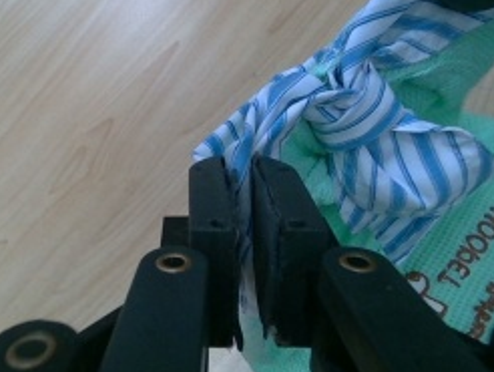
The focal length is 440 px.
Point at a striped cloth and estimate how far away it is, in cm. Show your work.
Location: (406, 163)
Opposite edges: (328, 46), (463, 196)
Apparent span = √((463 - 328)² + (196 - 46)²) = 202 px
Physical span ≈ 5.2 cm
Depth = focal length · physical span / apparent span = 440 · 5.2 / 202 = 11.3 cm
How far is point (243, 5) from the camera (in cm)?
30.3
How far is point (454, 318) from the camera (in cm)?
18.7
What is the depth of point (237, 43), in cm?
28.9
